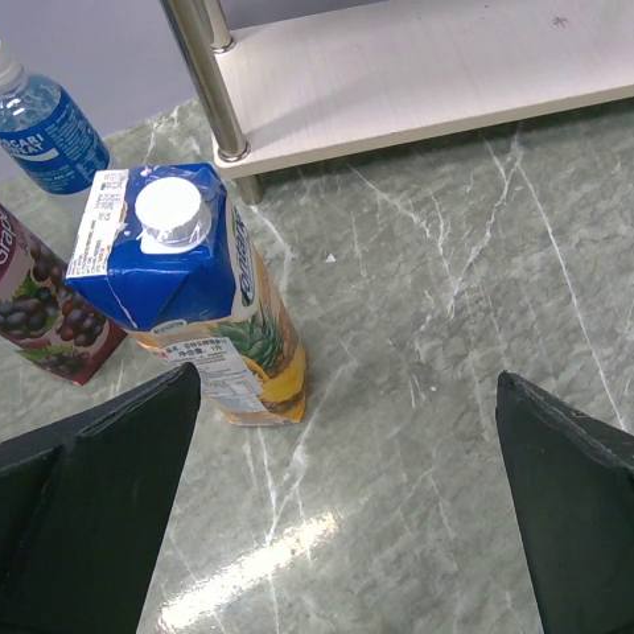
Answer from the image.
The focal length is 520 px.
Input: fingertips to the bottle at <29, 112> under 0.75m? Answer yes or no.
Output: yes
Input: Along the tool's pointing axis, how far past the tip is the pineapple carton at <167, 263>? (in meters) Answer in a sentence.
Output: Moving straight along its axis, the tool tip reaches the level of the pineapple carton after 0.081m.
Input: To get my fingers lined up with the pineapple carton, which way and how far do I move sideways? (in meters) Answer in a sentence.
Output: For the fingers to line up with the pineapple carton, the hand should shift 0.083m left.
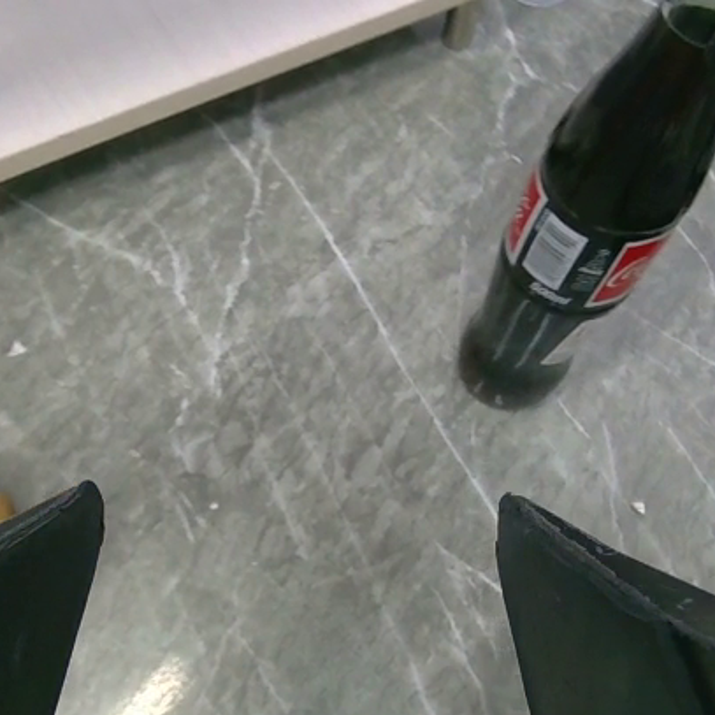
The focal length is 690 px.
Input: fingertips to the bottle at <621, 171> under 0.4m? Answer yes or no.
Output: yes
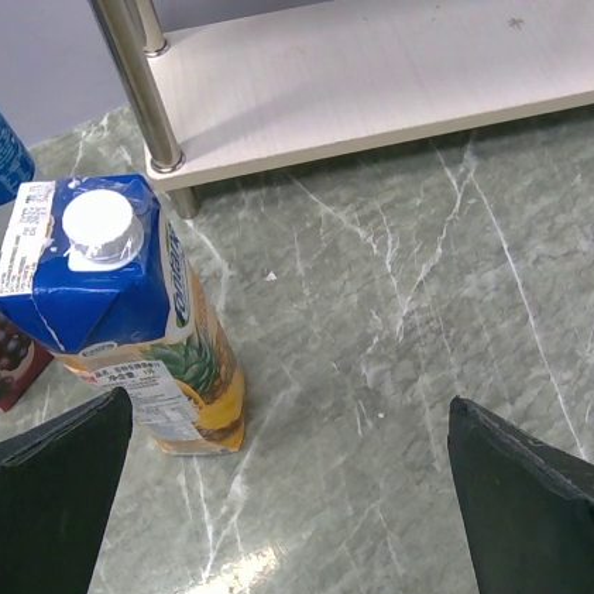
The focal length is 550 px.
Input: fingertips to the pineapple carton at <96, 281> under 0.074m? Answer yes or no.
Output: no
